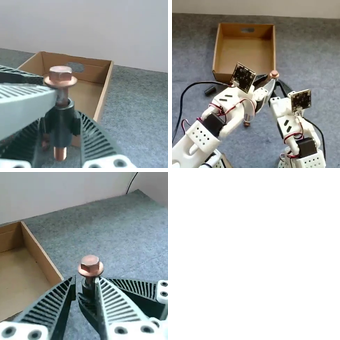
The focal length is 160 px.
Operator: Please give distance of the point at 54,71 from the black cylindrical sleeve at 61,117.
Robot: Estimated: 3.2 cm.
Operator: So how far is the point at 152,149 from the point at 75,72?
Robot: The distance is about 23.7 cm.
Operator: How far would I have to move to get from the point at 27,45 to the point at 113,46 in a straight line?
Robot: I'd say 27.6 cm.
